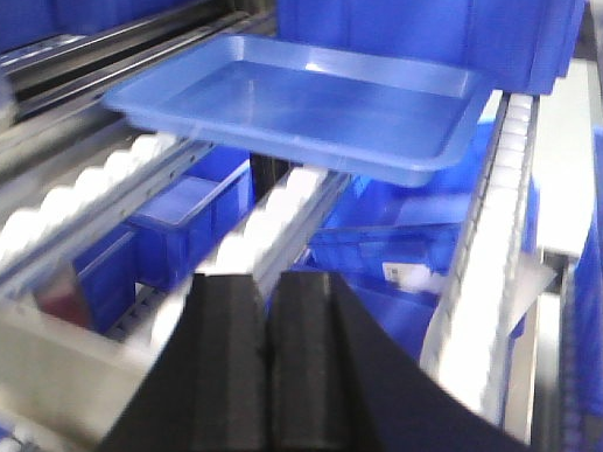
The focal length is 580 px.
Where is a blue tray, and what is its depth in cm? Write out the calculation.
Location: (292, 103)
Endpoints: (140, 72), (471, 134)
Size in the image = √((471 - 140)² + (134 - 72)²) = 337 px
Physical size ≈ 32.2 cm
Depth = focal length × physical size / size in the image = 580 × 32.2 / 337 = 55.4 cm
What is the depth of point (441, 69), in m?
0.611
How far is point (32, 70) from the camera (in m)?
0.616
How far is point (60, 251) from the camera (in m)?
0.426
